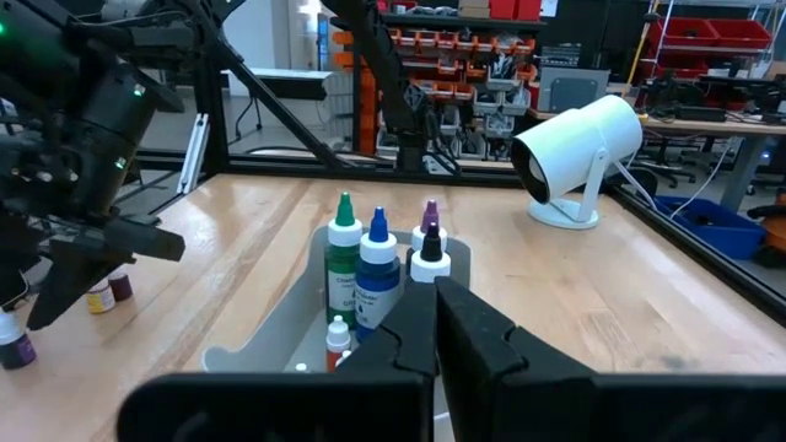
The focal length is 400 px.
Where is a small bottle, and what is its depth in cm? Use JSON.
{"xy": [377, 275], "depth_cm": 29.7}
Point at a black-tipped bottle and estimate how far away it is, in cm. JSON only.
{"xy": [430, 259], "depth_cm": 27.0}
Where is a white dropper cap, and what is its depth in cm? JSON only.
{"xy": [9, 319], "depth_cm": 29.0}
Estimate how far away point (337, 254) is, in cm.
31.5
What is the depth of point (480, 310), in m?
0.083
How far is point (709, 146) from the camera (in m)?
3.635
